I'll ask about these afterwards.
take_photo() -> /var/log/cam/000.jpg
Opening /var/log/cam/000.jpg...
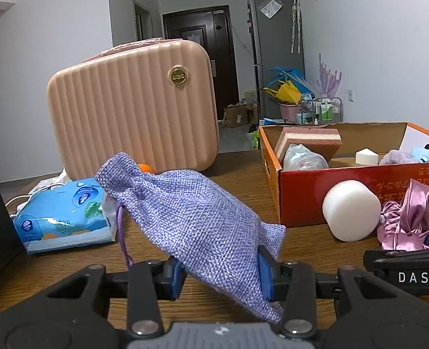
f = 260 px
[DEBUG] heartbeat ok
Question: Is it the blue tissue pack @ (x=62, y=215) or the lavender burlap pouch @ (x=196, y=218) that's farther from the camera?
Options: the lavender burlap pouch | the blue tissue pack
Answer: the blue tissue pack

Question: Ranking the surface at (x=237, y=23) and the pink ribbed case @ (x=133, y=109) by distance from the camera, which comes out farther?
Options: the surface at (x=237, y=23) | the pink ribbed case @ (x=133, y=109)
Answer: the surface at (x=237, y=23)

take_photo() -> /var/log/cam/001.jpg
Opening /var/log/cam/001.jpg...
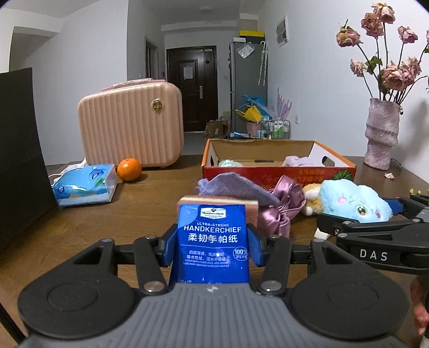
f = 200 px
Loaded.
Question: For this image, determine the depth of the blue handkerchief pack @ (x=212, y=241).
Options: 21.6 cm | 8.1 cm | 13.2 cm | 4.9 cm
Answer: 13.2 cm

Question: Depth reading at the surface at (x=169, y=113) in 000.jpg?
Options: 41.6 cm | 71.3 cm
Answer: 41.6 cm

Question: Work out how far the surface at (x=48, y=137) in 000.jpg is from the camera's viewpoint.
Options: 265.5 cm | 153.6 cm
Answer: 265.5 cm

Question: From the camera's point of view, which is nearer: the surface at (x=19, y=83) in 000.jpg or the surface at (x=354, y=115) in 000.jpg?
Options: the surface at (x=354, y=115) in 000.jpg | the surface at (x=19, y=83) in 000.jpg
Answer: the surface at (x=354, y=115) in 000.jpg

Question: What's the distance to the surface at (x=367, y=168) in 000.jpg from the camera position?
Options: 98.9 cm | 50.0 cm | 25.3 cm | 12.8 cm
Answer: 25.3 cm

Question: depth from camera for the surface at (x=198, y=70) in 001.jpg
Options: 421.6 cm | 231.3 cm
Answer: 421.6 cm

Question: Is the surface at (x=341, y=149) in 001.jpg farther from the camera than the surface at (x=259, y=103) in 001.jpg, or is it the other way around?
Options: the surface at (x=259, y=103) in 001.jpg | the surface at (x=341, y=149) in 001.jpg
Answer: the surface at (x=259, y=103) in 001.jpg

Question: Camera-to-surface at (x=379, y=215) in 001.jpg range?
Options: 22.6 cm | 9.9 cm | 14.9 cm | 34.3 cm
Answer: 14.9 cm

